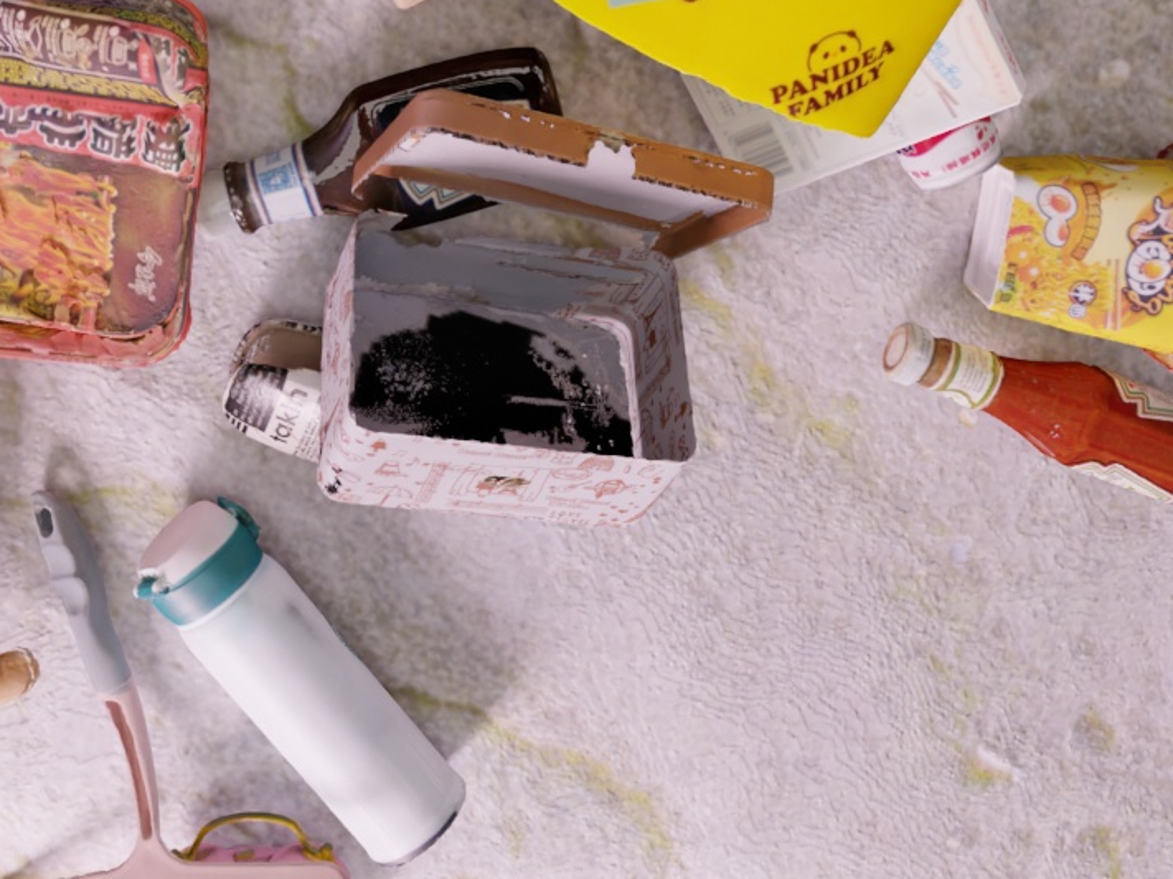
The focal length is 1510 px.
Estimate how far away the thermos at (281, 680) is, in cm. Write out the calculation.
Opposite edges: (166, 524), (441, 836)
True size across the view ≈ 22.9 cm
Size in the image = sqrt((441 - 166)^2 + (836 - 524)^2) = 416 px
Distance = focal length * true size / size in the image = 1510 * 22.9 / 416 = 83.1 cm
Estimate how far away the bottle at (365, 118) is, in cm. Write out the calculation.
Opposite edges: (226, 196), (562, 110)
True size across the view ≈ 18.0 cm
Size in the image = sqrt((562 - 226)^2 + (196 - 110)^2) = 347 px
Distance = focal length * true size / size in the image = 1510 * 18.0 / 347 = 78.3 cm
